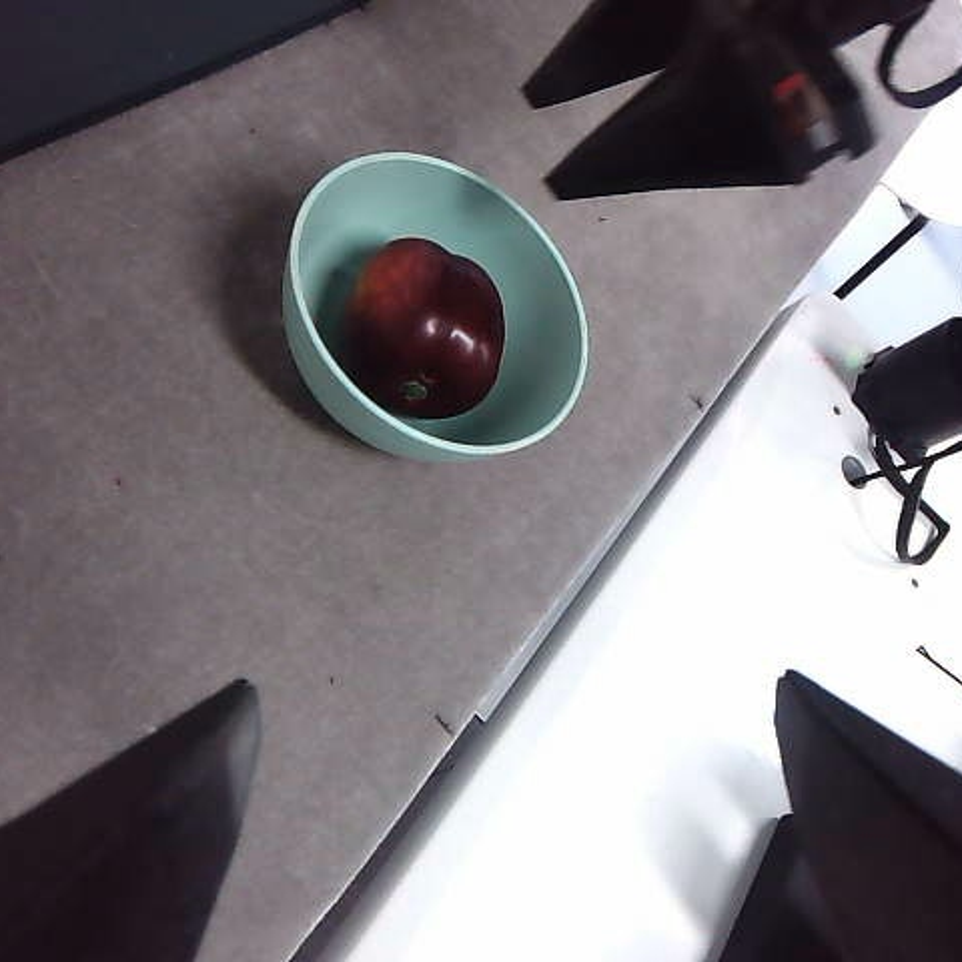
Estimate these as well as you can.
(1) Measured only along the gripper's pointing direction, how far away from the fingertips is the plum at (429, 327)?
A) 383 millimetres
B) 215 millimetres
Solution: B
(2) I need to line up with the plum at (429, 327). How far sideways?
A) right by 33 millimetres
B) left by 33 millimetres
Solution: B
